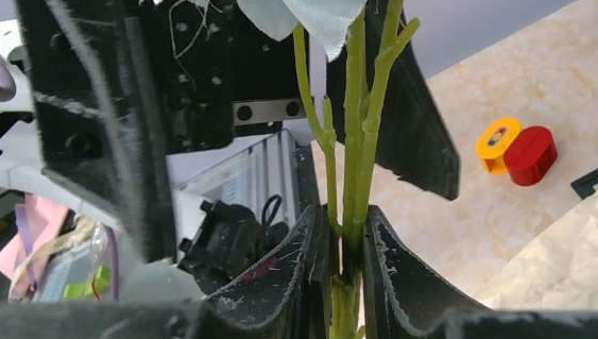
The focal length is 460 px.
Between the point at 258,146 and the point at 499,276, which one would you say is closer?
the point at 499,276

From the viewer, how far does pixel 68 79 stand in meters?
0.143

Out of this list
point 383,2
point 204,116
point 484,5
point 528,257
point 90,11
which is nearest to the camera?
point 90,11

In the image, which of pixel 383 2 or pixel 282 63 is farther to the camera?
pixel 282 63

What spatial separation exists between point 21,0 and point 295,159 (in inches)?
24.59

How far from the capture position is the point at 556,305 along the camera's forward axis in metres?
0.371

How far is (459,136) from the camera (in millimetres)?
577

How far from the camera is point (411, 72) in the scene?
5.20 inches

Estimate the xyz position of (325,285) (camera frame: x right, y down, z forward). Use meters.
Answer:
(0.006, 0.026, 0.106)

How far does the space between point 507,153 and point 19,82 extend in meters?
0.442

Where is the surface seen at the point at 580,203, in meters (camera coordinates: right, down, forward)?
(0.262, 0.032, 0.397)

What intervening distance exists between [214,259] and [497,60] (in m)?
0.469

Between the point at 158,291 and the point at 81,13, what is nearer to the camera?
the point at 81,13

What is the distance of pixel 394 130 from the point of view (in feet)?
0.458

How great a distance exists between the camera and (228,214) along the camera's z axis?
1.652 ft

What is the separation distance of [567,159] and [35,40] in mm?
495

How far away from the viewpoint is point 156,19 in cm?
15.3

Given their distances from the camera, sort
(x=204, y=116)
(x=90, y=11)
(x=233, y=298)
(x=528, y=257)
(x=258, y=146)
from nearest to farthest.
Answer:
(x=233, y=298) < (x=90, y=11) < (x=204, y=116) < (x=528, y=257) < (x=258, y=146)

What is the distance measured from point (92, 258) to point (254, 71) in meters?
0.779

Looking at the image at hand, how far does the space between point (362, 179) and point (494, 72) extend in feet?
1.856

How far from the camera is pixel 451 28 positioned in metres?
0.694

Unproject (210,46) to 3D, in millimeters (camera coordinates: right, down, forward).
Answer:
(-30, -42, 161)

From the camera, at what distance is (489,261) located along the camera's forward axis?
1.481 feet
